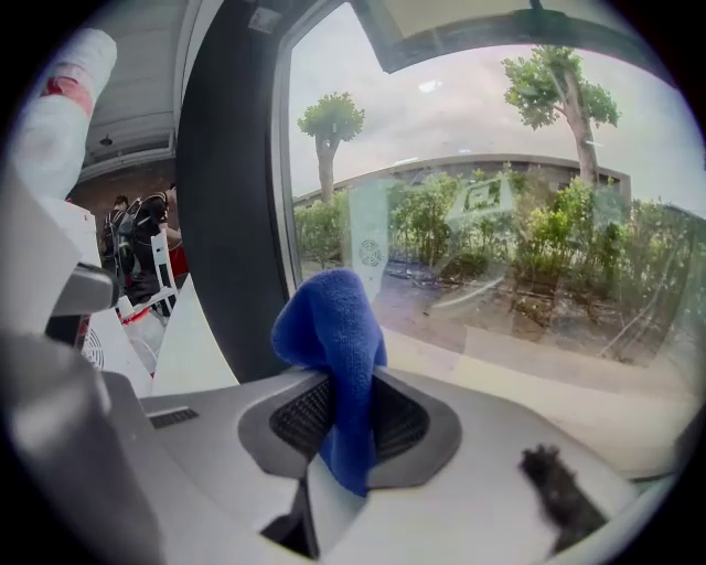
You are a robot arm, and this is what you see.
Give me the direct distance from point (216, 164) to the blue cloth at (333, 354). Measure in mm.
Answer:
approx. 249 mm
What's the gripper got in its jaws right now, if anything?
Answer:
It's holding a blue cloth between its two dark fingers.
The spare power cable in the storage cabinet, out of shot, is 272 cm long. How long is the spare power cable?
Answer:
The spare power cable is 272 cm long.
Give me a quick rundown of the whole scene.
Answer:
Wide fisheye view from a gripper beside a large window, with trimmed trees, shrubs and a low building outside. Indoors on the left there's white equipment and people in dark clothing in the background. A piece of blue fabric is at the gripper in the middle.
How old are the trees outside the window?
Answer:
Can't tell from the photo.
